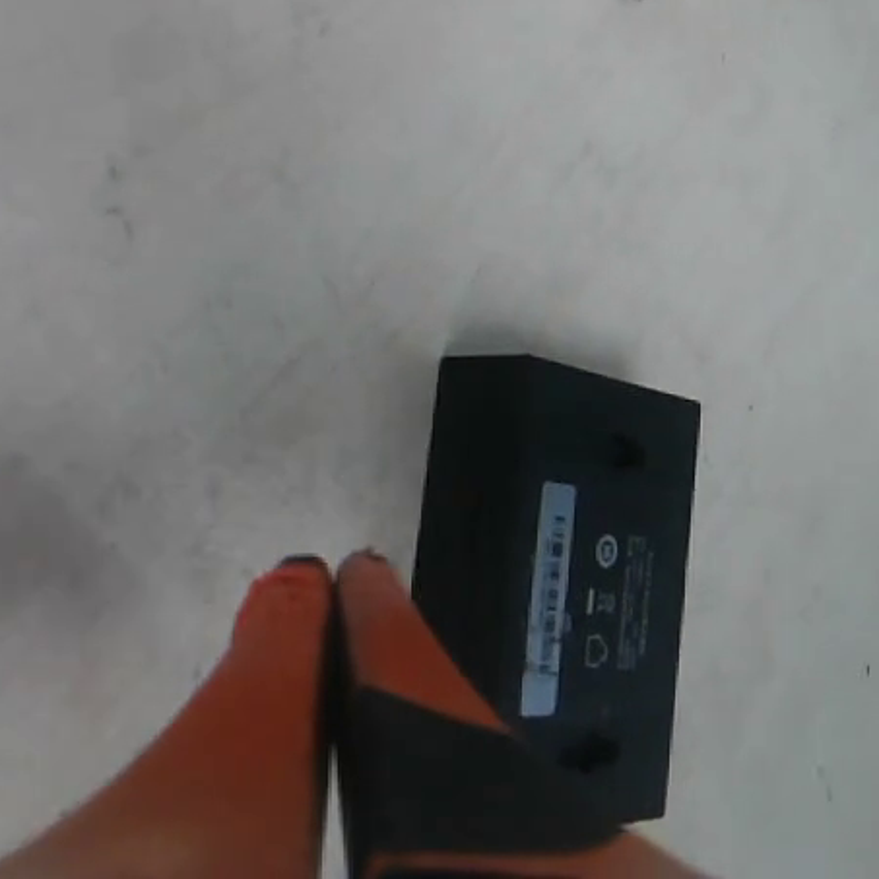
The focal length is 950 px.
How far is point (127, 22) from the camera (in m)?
0.150
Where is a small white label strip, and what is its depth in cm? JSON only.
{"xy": [550, 563], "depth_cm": 17.3}
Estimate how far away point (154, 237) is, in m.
0.152
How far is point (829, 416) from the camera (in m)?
0.280
